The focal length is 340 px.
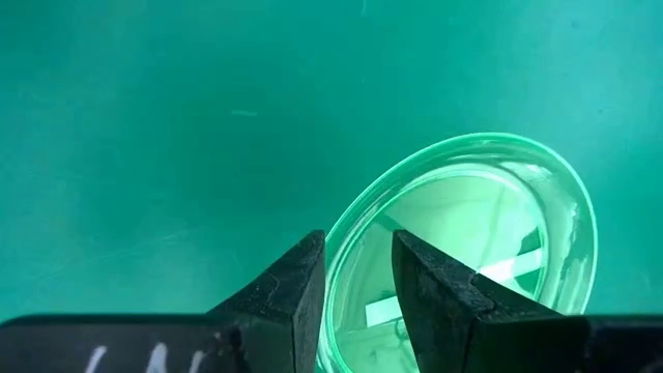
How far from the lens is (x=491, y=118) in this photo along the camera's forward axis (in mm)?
144

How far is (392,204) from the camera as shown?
0.140 m

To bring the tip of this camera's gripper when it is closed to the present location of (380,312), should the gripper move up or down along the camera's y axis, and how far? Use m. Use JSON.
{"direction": "down", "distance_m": 0.036}

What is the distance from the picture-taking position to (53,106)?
97mm

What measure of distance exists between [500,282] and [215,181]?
145mm

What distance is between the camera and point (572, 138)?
0.533 feet

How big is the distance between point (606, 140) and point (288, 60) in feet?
0.546

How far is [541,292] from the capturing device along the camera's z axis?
7.11 inches

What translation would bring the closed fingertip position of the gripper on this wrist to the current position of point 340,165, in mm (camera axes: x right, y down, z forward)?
(-8, -28, 20)

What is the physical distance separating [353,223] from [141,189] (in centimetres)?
7.8

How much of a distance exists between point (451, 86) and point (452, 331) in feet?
0.326

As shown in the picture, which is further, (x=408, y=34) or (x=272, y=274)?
(x=408, y=34)

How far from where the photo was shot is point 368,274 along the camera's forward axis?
0.144m

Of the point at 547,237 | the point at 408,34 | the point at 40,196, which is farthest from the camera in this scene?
the point at 547,237

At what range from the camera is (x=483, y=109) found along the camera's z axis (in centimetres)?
14.2

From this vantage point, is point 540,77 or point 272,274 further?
point 540,77

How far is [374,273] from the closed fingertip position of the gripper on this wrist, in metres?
0.039

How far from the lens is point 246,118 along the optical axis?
114 mm

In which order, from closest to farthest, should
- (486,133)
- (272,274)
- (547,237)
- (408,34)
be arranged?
(272,274)
(408,34)
(486,133)
(547,237)

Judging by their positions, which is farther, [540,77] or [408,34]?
[540,77]

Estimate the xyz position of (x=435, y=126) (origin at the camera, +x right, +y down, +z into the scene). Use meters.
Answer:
(0.042, -0.026, 0.137)

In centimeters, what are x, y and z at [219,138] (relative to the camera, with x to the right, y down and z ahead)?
(-3.9, -1.7, 11.3)

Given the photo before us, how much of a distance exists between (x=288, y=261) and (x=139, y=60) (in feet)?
0.252

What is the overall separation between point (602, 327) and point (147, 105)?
118 mm

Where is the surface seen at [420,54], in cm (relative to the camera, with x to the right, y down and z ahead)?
(3.3, -5.2, 12.8)

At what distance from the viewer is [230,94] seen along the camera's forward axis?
0.363 ft

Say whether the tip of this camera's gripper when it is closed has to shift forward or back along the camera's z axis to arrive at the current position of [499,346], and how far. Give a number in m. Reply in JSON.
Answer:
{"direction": "back", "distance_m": 0.057}
